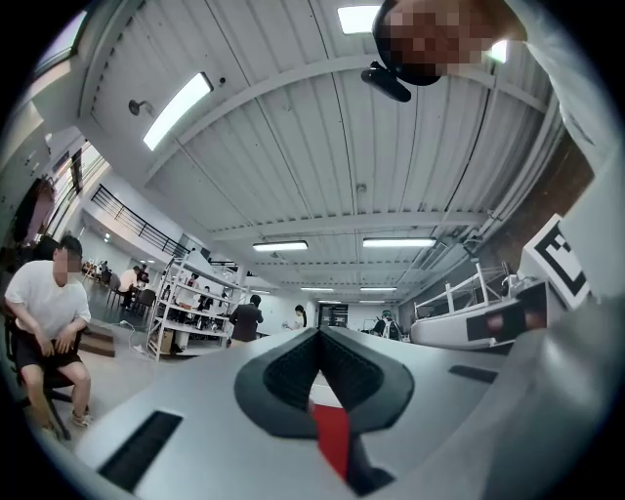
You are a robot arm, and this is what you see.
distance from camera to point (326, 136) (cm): 127.8
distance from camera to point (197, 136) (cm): 120.1
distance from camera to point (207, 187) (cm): 195.0
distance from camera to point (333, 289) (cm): 495.9
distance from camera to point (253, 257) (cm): 436.0
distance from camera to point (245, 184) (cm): 191.7
